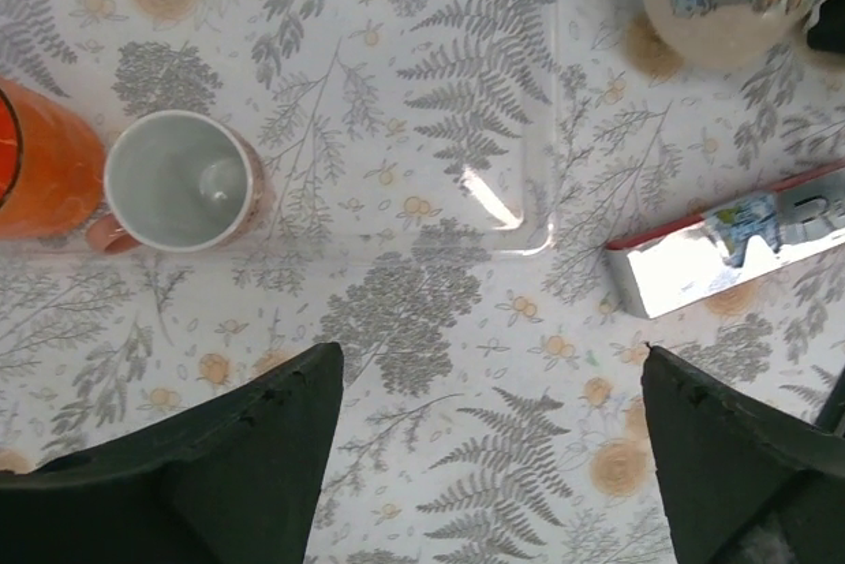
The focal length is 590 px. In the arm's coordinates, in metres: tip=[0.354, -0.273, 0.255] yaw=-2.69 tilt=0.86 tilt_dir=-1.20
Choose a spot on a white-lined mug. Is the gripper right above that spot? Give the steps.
White-lined mug: at (182, 167)
Going straight down, the gripper lands at: (456, 306)
Offset right in the image ≈ -0.162 m
Offset up in the image ≈ 0.083 m
Image right, in the arm's axes = (cos(yaw), sin(yaw)) = (cos(-2.69), sin(-2.69)) = (-0.900, -0.436)
Image up, in the arm's axes = (-sin(yaw), cos(yaw)) = (0.436, -0.900)
Move = offset right × image right + offset up × image up = -0.162 × (-0.900, -0.436) + 0.083 × (0.436, -0.900) = (0.182, -0.004) m
Goal = tip + move = (0.354, -0.273) + (0.182, -0.004) = (0.536, -0.277) m
Distance to move = √(0.182² + (-0.004)²) = 0.182 m
Lined up (within 0.02 m)? 0.182 ≥ 0.02, so no
